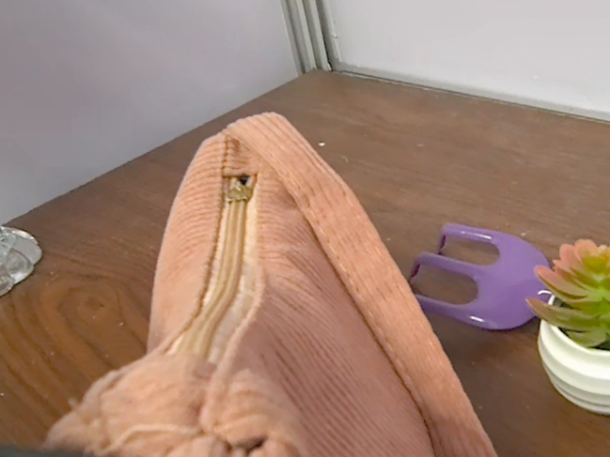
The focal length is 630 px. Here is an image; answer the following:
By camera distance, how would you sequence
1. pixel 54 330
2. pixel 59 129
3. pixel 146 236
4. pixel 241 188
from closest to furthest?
1. pixel 241 188
2. pixel 54 330
3. pixel 146 236
4. pixel 59 129

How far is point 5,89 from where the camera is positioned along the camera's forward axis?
655 millimetres

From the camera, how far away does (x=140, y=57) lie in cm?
72.4

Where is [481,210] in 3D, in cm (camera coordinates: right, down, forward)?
(13.9, -1.2, 47.5)

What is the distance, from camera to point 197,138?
0.752 meters

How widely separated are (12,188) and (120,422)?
24.04 inches

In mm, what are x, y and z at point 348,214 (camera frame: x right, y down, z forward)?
(18, -4, 228)

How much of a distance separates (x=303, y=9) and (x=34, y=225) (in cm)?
39.2

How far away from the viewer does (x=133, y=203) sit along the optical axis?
642 millimetres

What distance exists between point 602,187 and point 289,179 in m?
0.330

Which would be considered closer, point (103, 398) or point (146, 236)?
point (103, 398)

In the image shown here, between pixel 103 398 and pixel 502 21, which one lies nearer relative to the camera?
pixel 103 398

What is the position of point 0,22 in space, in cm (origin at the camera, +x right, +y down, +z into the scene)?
(-27.1, -17.2, 64.5)

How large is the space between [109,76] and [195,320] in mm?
603

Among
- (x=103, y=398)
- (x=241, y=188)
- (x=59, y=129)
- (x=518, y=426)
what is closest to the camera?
(x=103, y=398)

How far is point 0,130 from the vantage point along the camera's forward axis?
0.660m

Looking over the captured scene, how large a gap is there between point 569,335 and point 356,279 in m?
0.117

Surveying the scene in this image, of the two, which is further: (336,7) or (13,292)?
(336,7)

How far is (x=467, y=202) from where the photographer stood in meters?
0.489

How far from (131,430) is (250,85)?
71.8cm

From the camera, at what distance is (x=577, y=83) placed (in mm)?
552

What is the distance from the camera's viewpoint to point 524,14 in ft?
1.885

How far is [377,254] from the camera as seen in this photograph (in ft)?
0.743
